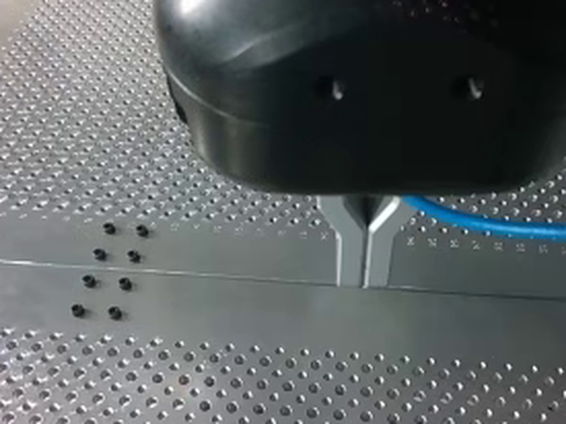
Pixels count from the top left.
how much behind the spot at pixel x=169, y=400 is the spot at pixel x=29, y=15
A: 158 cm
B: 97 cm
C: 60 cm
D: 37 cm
D
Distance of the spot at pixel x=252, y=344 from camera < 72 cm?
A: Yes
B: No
A
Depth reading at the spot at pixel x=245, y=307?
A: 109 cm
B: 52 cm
B
